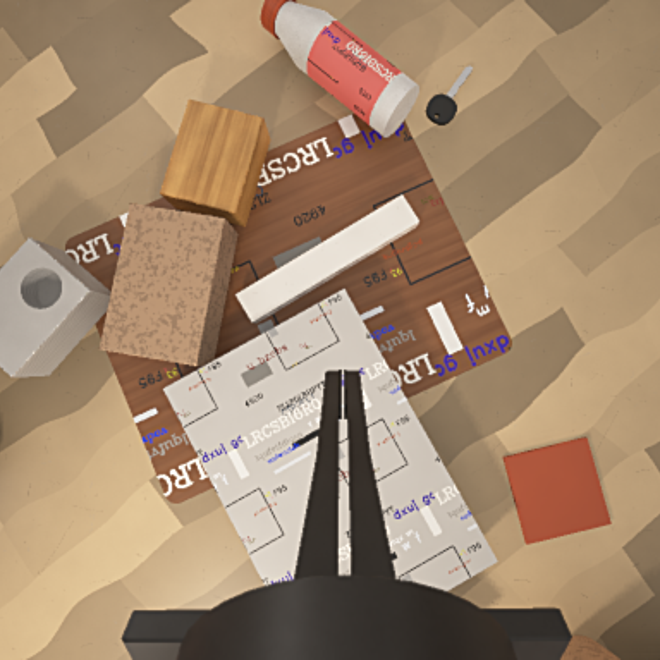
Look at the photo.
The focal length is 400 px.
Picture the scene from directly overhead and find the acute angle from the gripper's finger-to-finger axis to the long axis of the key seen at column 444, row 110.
55 deg
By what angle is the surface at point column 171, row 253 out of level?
0 deg
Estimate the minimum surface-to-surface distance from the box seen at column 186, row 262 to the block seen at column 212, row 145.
0.3 inches
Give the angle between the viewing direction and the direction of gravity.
5 deg
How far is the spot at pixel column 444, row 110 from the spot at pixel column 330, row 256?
6.3 inches
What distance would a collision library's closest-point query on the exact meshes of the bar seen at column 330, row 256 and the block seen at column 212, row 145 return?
1.9 inches
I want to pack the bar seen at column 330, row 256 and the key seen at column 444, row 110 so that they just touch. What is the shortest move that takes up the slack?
2.9 inches
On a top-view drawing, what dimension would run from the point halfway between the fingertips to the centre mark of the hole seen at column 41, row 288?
9.0 inches
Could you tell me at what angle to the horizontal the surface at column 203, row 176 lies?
0 deg
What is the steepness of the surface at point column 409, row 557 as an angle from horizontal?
0 deg
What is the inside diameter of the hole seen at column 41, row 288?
1.2 inches
